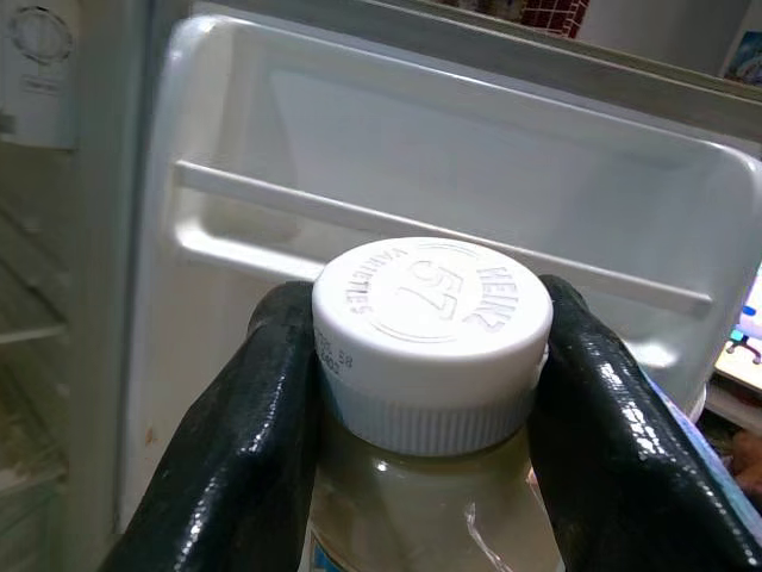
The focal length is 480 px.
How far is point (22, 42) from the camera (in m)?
0.344
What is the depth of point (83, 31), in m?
0.355
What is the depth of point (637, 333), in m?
0.278
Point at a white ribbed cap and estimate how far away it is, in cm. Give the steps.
Pixel: (432, 327)
Edges: (317, 346), (544, 346)
Size in the image = 544 − 317 = 227 px
Real size ≈ 3.3 cm
Depth = focal length × real size ÷ size in the image = 480 × 3.3 ÷ 227 = 7.0 cm
